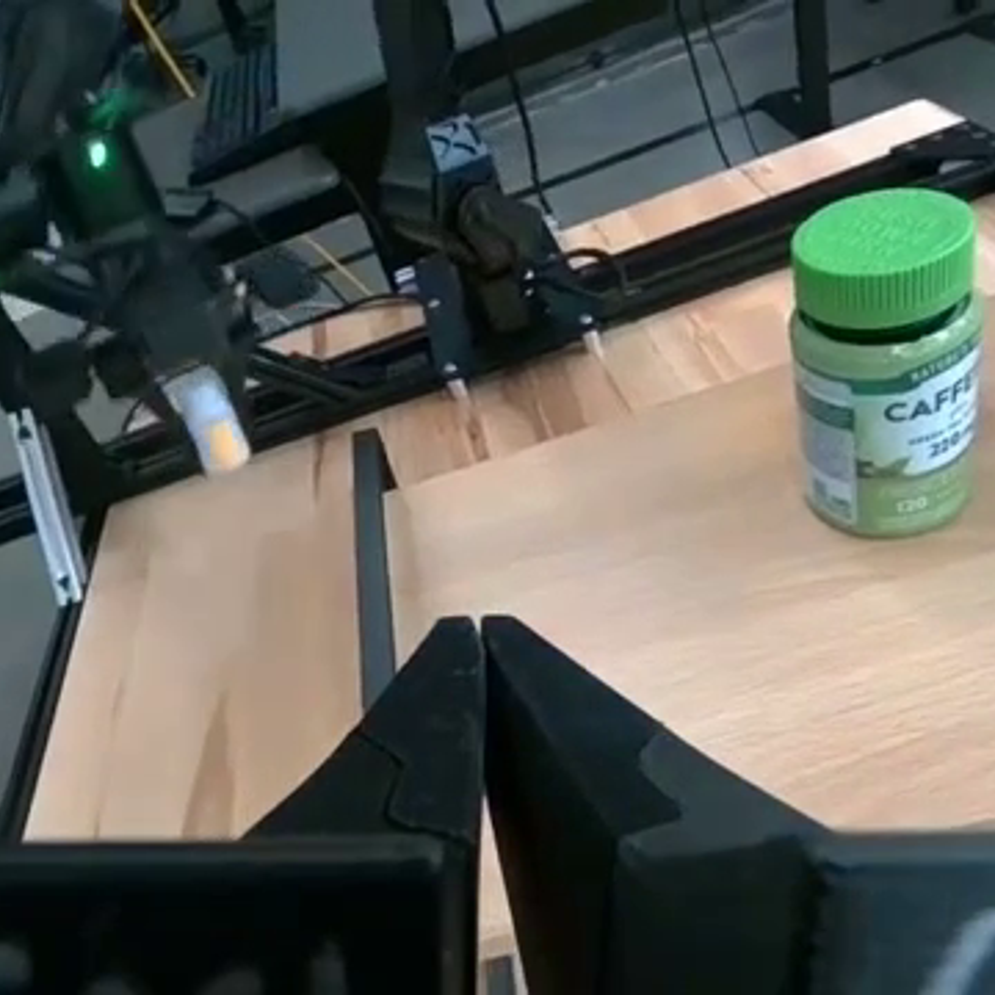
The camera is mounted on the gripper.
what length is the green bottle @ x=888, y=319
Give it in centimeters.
10.1 centimeters.

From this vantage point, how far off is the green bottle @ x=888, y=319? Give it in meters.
0.231 meters.

